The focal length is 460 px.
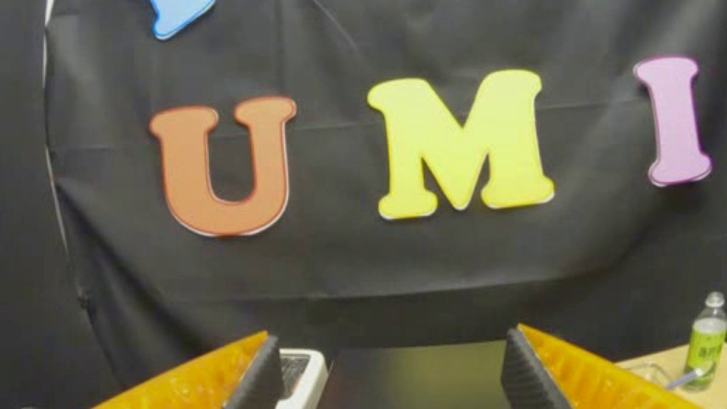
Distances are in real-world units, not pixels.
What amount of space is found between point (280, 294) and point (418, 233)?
1.011 ft

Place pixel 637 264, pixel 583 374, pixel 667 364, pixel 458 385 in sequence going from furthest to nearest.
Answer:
pixel 637 264
pixel 667 364
pixel 458 385
pixel 583 374

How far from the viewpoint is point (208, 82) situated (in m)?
0.873

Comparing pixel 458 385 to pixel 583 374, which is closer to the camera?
pixel 583 374

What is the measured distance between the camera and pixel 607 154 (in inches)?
32.14

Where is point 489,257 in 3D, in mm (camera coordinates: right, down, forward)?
(242, 121, 858)

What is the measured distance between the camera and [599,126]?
0.821 metres

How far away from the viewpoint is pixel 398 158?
2.840 ft

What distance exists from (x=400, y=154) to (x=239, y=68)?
1.268 feet

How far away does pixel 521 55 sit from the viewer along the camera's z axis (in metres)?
0.832

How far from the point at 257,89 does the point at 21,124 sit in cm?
56.5

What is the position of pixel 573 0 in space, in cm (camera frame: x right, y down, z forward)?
(45.2, -49.9, 81.0)

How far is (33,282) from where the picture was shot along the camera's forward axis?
77.7cm

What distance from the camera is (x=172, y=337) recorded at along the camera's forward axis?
0.915 metres

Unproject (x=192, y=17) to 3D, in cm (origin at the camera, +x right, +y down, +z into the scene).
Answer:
(-38.1, -45.4, 86.0)

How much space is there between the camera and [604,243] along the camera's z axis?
2.687 feet

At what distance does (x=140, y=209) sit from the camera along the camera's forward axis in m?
0.887

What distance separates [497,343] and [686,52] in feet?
2.673

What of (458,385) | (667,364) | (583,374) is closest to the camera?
(583,374)

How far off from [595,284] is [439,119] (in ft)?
1.657

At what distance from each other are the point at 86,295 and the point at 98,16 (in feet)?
2.488

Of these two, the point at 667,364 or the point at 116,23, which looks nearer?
the point at 667,364
